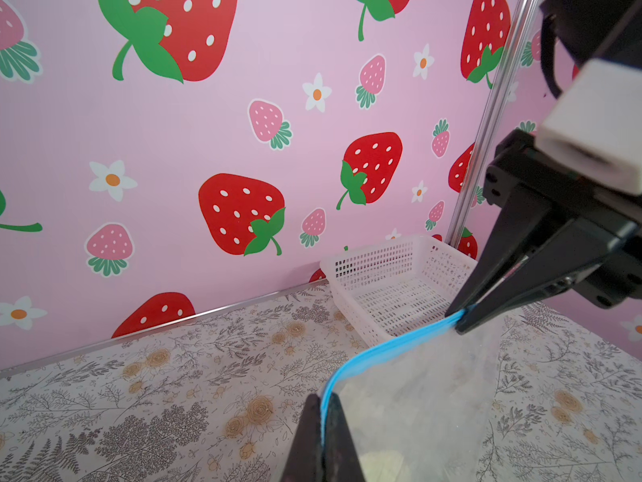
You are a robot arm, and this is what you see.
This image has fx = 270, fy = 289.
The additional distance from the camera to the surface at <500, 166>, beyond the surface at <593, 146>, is 3 inches.
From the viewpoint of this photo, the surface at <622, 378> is 20 inches away.
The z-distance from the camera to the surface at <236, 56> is 18 inches.
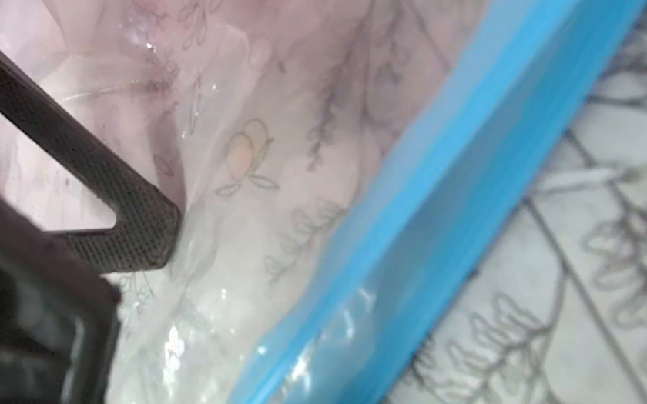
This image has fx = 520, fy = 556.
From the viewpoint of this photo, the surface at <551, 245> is 3 inches away.
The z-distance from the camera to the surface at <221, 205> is 4 inches.
